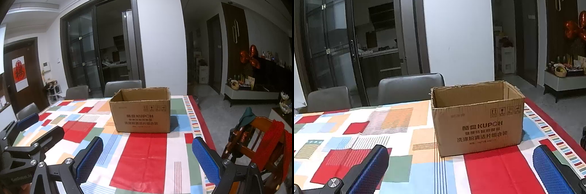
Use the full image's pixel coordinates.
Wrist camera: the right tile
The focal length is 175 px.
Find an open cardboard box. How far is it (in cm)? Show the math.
Location: (477, 119)
Edges: (433, 123), (523, 112)
Size in pixels = √((523 - 433)² + (123 - 112)²) = 91 px
Physical size ≈ 23.1 cm
Distance = focal length · physical size / size in pixels = 175 · 23.1 / 91 = 44.4 cm
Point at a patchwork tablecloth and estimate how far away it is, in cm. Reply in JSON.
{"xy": [417, 187], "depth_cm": 36.1}
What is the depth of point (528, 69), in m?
3.23
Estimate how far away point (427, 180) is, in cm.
38.2
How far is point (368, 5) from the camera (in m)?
3.02
